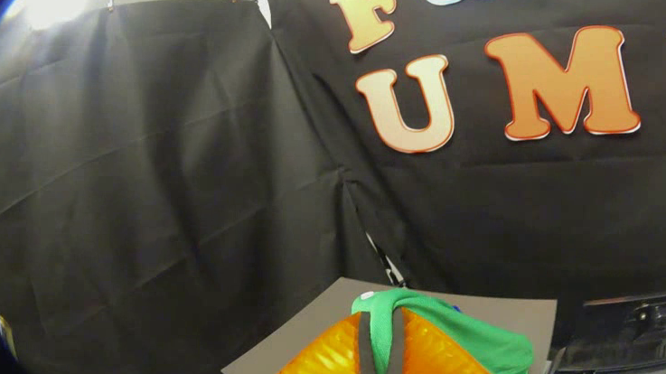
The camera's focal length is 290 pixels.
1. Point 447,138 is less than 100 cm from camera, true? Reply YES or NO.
YES.
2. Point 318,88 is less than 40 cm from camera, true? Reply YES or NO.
NO.
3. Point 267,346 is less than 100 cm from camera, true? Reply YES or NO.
YES.
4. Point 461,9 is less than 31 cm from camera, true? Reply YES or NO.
NO.
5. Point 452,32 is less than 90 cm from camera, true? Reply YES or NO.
YES.
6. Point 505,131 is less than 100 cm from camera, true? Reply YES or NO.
YES.
